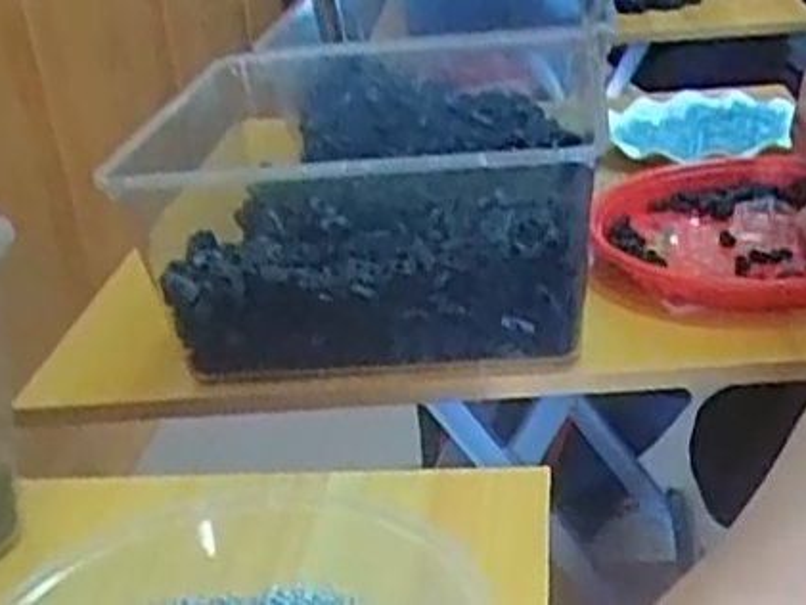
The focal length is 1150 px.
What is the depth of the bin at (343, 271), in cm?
78.3
